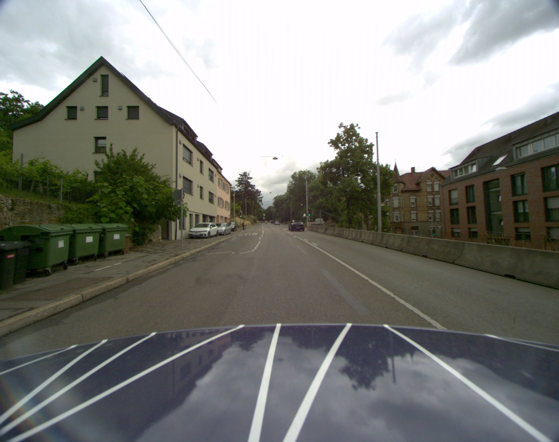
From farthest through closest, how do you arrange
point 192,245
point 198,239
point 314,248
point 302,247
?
1. point 198,239
2. point 192,245
3. point 302,247
4. point 314,248

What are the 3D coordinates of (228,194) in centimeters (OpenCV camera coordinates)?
(-888, -461, 3595)

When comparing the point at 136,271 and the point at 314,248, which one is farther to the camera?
the point at 314,248

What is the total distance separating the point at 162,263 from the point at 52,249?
307 centimetres

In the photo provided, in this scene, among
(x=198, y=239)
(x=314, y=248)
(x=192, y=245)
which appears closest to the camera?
(x=314, y=248)

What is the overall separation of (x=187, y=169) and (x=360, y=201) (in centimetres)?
2012

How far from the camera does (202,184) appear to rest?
23.1 metres

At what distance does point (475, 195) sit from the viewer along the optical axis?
26224 mm

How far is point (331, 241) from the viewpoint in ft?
46.6

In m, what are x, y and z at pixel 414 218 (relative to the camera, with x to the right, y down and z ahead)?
(29.05, -0.53, 44.85)

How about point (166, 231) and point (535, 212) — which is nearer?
point (166, 231)

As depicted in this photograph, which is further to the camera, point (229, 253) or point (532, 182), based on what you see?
point (532, 182)

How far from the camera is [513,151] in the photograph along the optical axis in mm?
22128

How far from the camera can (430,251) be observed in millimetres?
8527

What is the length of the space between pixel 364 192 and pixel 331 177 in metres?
4.23

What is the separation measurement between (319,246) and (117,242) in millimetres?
9656

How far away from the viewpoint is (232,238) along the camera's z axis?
21642 mm

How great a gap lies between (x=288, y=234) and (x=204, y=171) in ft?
39.6

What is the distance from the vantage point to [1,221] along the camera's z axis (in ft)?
20.3

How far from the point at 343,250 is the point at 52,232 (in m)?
10.7

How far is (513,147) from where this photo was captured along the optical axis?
22.1 metres

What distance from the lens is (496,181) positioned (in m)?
25.2

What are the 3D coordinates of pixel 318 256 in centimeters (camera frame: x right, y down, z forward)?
(163, 145, 865)
